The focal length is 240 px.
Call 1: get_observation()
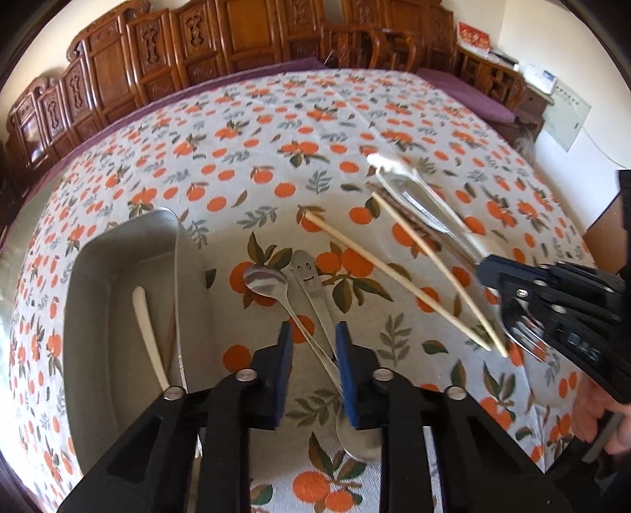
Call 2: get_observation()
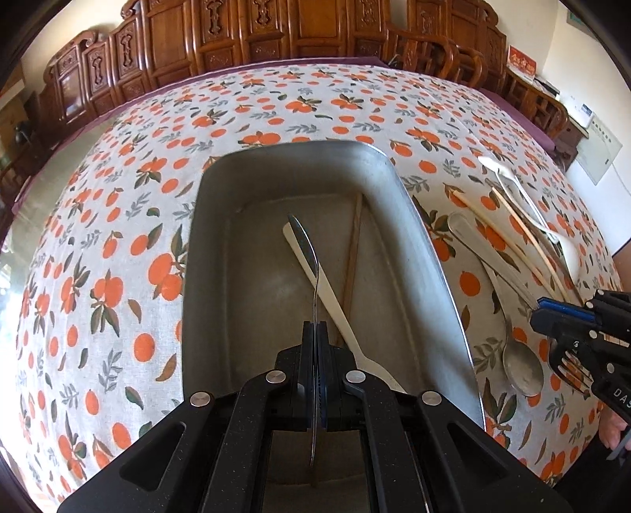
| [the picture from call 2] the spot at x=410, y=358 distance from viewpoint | 13.7 centimeters |
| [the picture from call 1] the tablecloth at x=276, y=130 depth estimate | 29.3 centimeters |
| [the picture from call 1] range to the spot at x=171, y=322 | 16.5 centimeters |
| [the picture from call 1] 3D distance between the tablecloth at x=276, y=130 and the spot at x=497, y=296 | 32.9 centimeters |
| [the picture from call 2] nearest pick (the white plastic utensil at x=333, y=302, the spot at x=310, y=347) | The spot at x=310, y=347 |
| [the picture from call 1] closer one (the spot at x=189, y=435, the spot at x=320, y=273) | The spot at x=189, y=435 |
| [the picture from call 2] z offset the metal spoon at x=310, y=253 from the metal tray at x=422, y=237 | 5.1 centimeters |
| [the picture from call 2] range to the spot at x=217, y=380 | 11.5 centimeters |
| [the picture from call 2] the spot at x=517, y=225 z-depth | 19.5 centimeters |
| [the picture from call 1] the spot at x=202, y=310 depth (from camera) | 15.4 centimeters |
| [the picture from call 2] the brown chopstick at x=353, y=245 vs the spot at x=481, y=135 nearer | The brown chopstick at x=353, y=245 |
